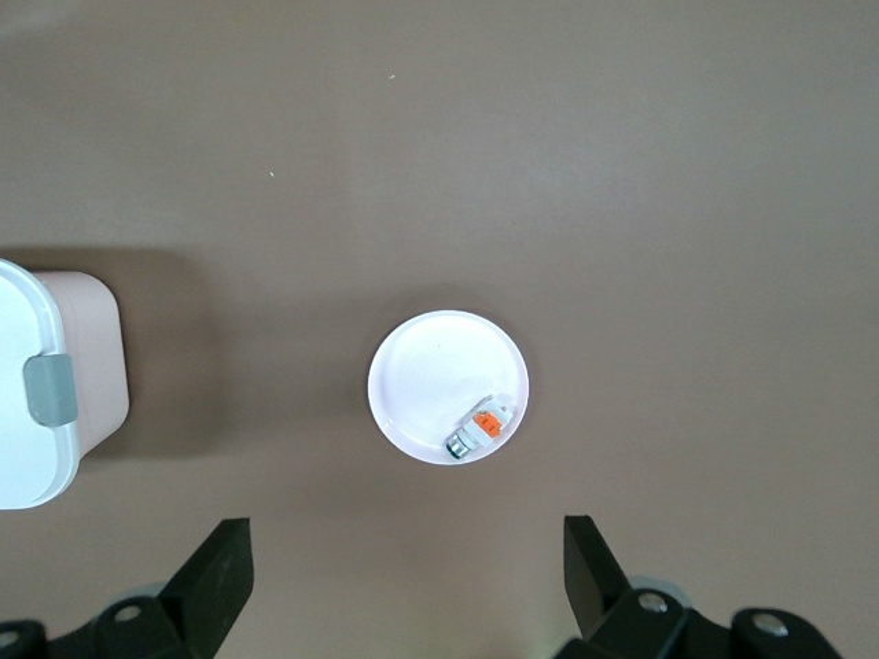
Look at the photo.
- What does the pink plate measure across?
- Something like 18.7 cm.
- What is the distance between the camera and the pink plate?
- It's about 62.2 cm away.
